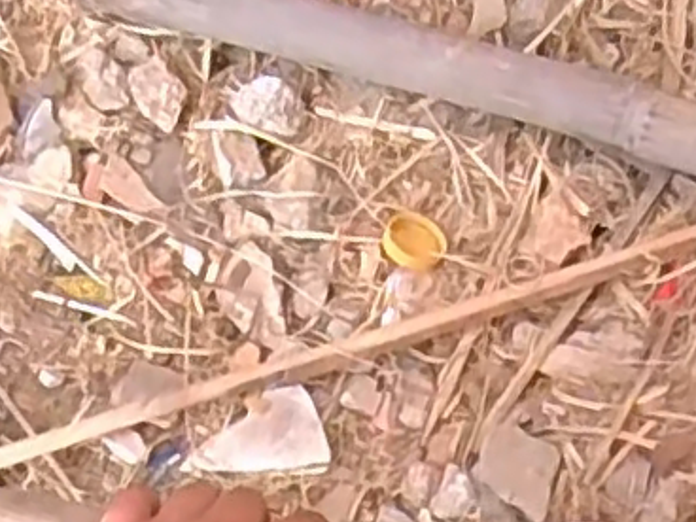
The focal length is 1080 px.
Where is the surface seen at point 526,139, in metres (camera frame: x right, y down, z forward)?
(0.118, -0.081, 0.714)

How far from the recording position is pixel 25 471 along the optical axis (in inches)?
26.33

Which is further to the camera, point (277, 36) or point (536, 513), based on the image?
point (277, 36)

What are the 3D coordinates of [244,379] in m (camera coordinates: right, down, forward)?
(-0.064, 0.073, 0.672)

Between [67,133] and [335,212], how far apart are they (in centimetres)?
19.3

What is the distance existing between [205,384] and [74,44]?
0.270m

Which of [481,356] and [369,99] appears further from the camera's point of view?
[369,99]

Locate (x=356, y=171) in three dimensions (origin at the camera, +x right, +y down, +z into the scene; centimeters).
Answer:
(0.6, -6.0, 71.8)

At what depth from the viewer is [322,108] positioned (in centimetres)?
73.4

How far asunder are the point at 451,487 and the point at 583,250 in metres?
0.171

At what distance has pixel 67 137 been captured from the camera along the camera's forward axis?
29.01 inches

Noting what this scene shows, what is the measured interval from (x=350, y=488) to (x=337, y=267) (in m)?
0.141

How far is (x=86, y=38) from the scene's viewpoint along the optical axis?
768 mm

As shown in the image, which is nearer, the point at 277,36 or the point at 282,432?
the point at 282,432

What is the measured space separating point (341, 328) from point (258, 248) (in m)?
0.075

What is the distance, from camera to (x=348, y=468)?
65.1 cm

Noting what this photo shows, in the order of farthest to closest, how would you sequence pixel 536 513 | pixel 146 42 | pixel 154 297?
pixel 146 42, pixel 154 297, pixel 536 513

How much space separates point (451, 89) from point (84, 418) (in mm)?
309

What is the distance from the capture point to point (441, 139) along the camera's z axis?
0.724 meters

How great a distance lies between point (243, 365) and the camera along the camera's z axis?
26.71 inches

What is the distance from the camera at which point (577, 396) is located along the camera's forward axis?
25.48 inches

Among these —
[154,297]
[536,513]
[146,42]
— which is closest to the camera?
[536,513]

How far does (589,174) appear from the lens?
0.687 m
